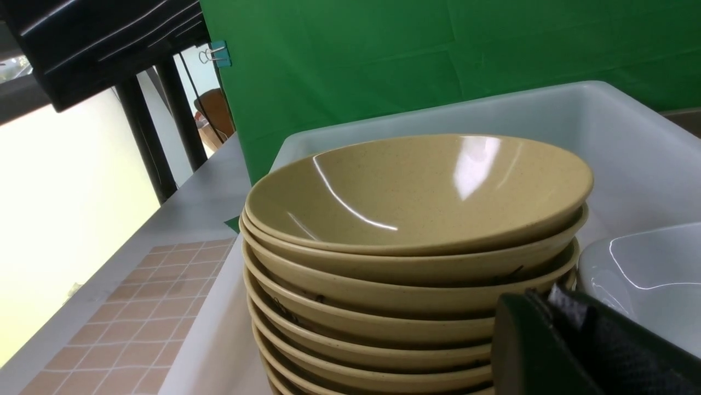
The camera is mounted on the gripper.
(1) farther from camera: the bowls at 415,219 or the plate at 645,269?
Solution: the bowls
